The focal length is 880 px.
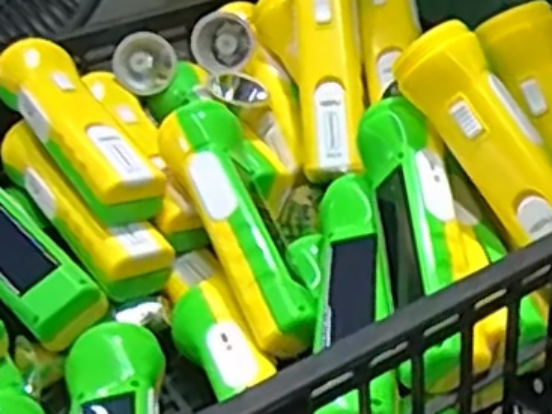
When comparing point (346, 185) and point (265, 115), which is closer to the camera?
point (346, 185)

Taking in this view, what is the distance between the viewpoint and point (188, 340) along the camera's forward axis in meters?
0.520

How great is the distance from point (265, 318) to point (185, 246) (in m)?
0.098

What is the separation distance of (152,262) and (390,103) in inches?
6.63

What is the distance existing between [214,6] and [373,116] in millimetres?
214

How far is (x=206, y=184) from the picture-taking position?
527mm

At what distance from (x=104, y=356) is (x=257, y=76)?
0.230m

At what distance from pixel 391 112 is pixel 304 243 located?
0.104 m

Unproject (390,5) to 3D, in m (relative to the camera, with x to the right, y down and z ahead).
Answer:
(0.079, -0.140, 0.595)

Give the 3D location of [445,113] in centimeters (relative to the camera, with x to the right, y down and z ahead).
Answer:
(9.3, -5.1, 47.1)

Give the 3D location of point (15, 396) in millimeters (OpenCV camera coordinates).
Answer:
(-132, 96, 483)

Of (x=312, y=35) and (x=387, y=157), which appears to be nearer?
(x=387, y=157)

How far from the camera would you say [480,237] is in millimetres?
489

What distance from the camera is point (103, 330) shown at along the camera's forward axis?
50.5cm

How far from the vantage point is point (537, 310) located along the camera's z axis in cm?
43.8

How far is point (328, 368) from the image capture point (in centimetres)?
35.5

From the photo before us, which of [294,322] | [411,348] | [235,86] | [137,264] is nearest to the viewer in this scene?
[411,348]

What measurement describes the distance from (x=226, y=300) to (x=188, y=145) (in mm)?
100

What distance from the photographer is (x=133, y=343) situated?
1.668 ft

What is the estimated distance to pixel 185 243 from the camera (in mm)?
560

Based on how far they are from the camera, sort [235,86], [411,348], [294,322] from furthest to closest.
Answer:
[235,86]
[294,322]
[411,348]

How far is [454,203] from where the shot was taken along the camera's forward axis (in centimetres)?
48.7
